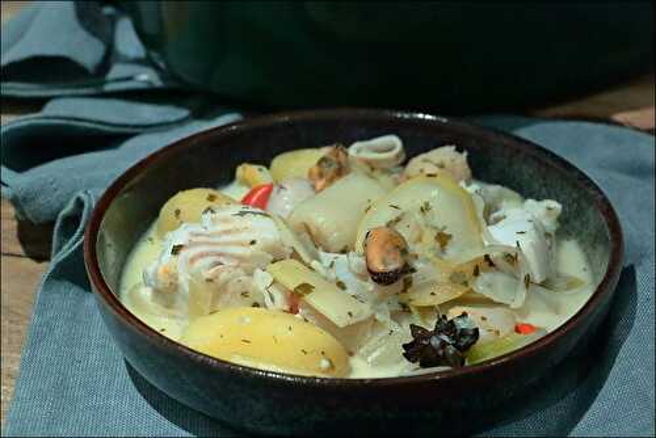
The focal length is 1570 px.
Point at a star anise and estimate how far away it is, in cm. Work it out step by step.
Location: (441, 342)
Endpoints: (403, 356), (478, 329)
Span in the image = sqrt((478 - 403)**2 + (356 - 329)**2) = 80 px
Real span ~ 2.7 cm
Depth = focal length * real span / span in the image = 1570 * 2.7 / 80 = 53.0 cm
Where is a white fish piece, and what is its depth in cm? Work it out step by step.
Location: (217, 260)
Endpoints: (156, 290), (277, 227)
Span in the image = sqrt((277 - 156)**2 + (290 - 227)**2) = 136 px
Real span ~ 4.9 cm
Depth = focal length * real span / span in the image = 1570 * 4.9 / 136 = 56.6 cm
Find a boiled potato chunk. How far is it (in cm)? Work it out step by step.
Location: (268, 341)
Endpoints: (188, 327), (348, 357)
Span in the image = sqrt((348 - 188)**2 + (357 - 327)**2) = 163 px
Real span ~ 5.5 cm
Depth = focal length * real span / span in the image = 1570 * 5.5 / 163 = 53.0 cm
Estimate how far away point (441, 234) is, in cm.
57.7
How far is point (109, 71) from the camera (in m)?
0.822
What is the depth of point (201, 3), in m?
0.712
